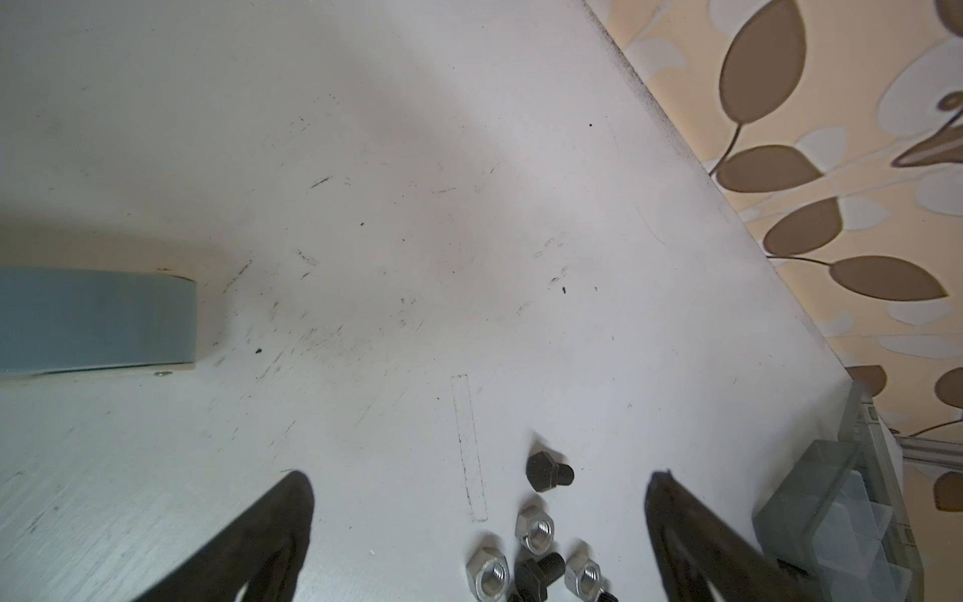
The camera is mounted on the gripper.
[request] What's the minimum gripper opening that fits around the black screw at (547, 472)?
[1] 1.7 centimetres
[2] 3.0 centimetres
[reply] 2
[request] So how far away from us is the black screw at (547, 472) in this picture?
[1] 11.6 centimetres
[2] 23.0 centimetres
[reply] 2
